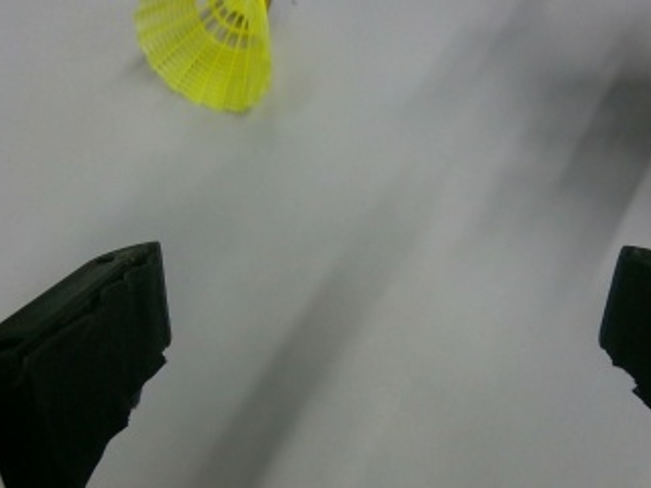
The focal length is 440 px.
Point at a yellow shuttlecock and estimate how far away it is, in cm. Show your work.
Position in the image: (204, 43)
Opposite edges: (147, 55), (269, 55)
Apparent size = 269 - 147 = 122 px
Physical size ≈ 5.9 cm
Distance = focal length × physical size / apparent size = 440 × 5.9 / 122 = 21.3 cm
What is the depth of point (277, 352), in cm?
20.2
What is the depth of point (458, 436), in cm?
20.3
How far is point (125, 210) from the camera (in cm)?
21.0
